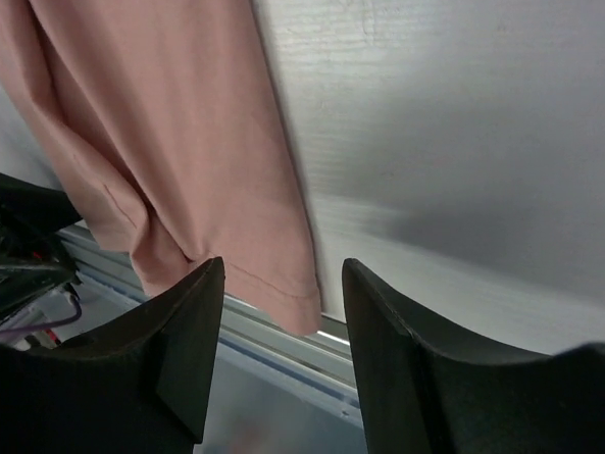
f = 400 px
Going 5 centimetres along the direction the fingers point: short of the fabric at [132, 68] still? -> yes
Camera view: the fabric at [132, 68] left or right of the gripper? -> left
